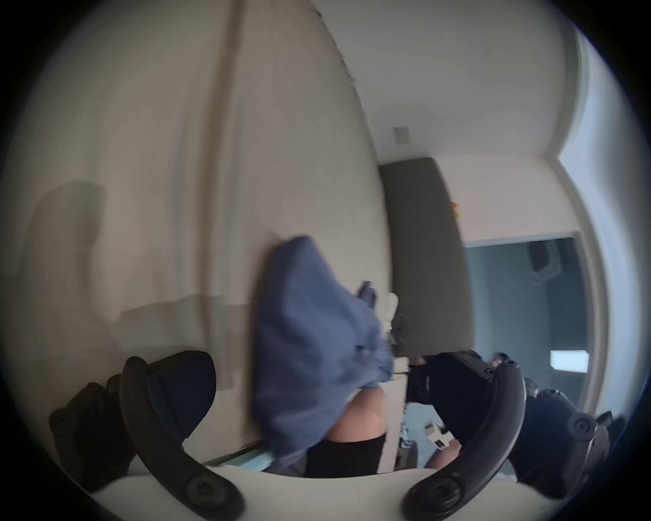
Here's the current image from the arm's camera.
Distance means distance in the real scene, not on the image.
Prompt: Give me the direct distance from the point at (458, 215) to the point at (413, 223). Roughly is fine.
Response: 370 mm.

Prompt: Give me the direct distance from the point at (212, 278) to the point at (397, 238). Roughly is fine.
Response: 1215 mm.

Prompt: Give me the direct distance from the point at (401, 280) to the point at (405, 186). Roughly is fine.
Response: 737 mm.

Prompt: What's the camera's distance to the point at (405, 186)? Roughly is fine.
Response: 1314 mm.

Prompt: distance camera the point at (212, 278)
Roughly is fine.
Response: 100 mm.

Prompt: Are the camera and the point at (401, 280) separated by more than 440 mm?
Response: Yes.

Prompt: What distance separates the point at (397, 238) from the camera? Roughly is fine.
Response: 1183 mm.

